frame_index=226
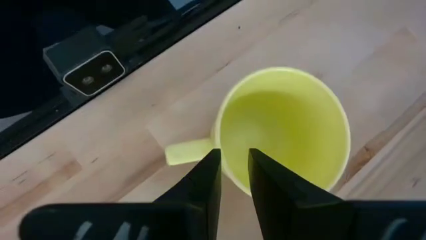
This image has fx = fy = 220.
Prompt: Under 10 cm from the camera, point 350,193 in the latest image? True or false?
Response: False

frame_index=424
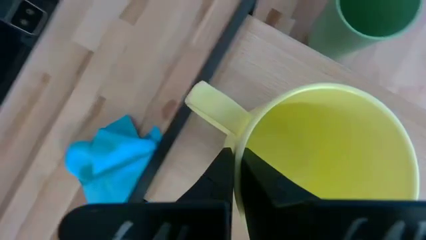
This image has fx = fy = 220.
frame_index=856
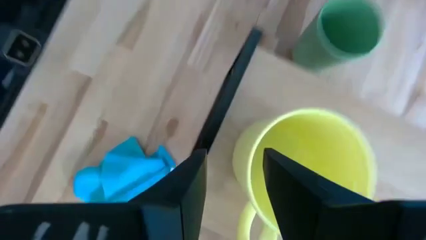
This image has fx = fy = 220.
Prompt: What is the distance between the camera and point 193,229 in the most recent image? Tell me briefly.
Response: About 7.3 cm from the camera.

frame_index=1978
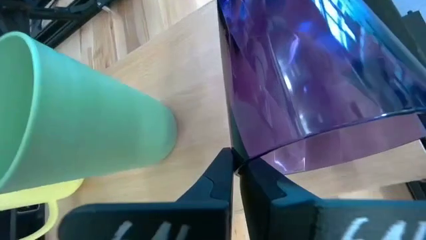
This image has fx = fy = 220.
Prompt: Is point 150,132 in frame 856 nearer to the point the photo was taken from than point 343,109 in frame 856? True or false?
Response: False

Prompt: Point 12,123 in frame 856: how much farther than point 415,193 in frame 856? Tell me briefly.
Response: My estimate is 10.8 cm.

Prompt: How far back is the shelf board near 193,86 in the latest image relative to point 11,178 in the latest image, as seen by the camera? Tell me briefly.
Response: Estimated 11.3 cm.

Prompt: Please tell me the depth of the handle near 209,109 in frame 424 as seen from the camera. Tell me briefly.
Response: It's about 12.0 cm away.

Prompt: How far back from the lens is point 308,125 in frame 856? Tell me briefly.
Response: It's roughly 16.8 cm from the lens.

